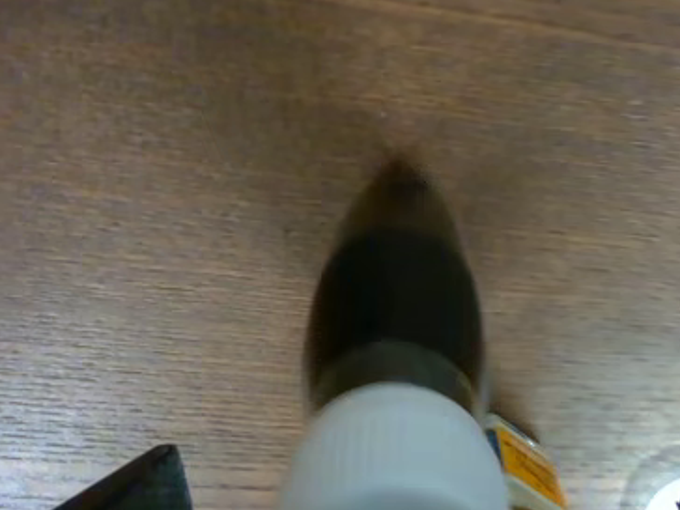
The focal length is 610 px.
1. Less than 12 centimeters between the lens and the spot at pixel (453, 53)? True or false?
False.
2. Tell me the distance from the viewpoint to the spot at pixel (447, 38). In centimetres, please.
It's 15.4 centimeters away.
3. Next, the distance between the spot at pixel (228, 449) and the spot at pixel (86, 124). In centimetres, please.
Roughly 10.4 centimeters.
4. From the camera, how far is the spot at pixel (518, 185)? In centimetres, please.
Depth: 16.3 centimeters.
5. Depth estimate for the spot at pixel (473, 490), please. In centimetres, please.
6.8 centimeters or so.
